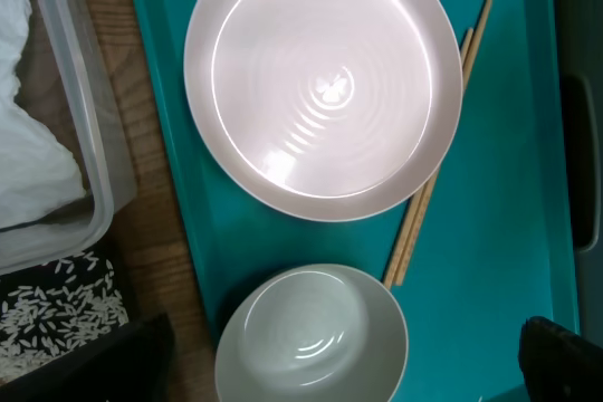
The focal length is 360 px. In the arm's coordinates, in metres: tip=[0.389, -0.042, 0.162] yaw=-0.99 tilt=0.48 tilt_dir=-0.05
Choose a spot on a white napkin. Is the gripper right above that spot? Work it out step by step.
White napkin: pixel (36, 178)
Going straight down, the gripper lands at: (277, 232)
Gap right in the image: about -0.136 m
Gap up in the image: about 0.037 m
Image right, in the arm's axes = (cos(yaw), sin(yaw)) = (cos(-0.99), sin(-0.99)) = (0.549, -0.836)
Image up, in the arm's axes = (-sin(yaw), cos(yaw)) = (0.836, 0.549)
Move = gap right * image right + gap up * image up = -0.136 * (0.549, -0.836) + 0.037 * (0.836, 0.549) = (-0.044, 0.134) m
Goal = tip + move = (0.389, -0.042) + (-0.044, 0.134) = (0.345, 0.092) m
Distance to move = sqrt((-0.044)^2 + 0.134^2) = 0.141 m
Lined up (within 0.02 m)? 0.141 >= 0.02, so no
